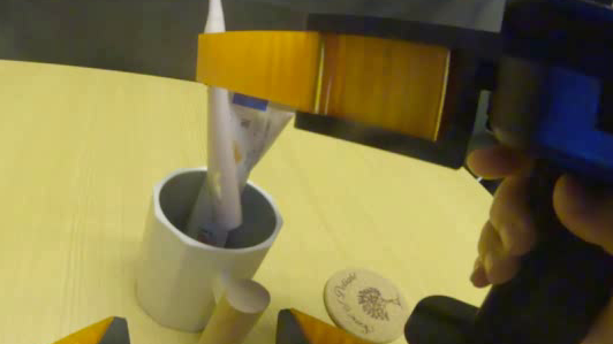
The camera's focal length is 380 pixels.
The actual distance between the wooden handle near (224, 325) and the round coaster near (364, 305) is close to 20.9 centimetres.
The actual distance between the white cup near (188, 269) and point (194, 174) is close to 7.8 centimetres.
The actual distance between point (150, 293) and point (84, 296) is close to 5.6 centimetres.
The actual distance between point (473, 244) and point (67, 251) is close to 56.1 centimetres.
The actual distance between point (456, 238) and point (402, 265) is close to 16.0 centimetres.
